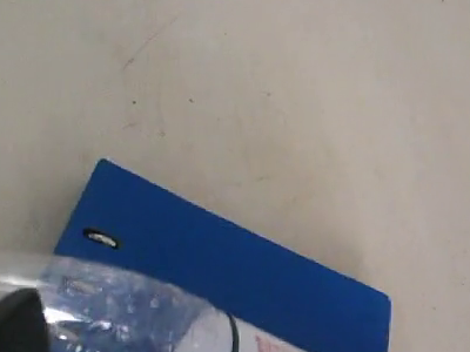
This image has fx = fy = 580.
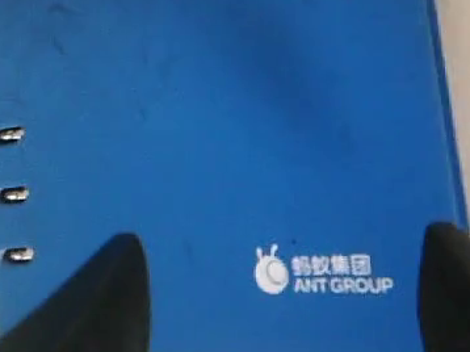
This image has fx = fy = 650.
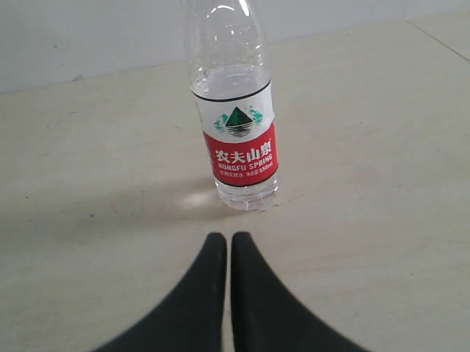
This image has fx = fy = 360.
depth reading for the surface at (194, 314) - 7.3 cm
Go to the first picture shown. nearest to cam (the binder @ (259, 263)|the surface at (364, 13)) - The binder @ (259, 263)
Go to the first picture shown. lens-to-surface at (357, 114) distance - 33.9 cm
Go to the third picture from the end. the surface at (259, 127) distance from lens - 30.5 cm
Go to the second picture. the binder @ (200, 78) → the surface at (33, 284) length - 8.7 cm
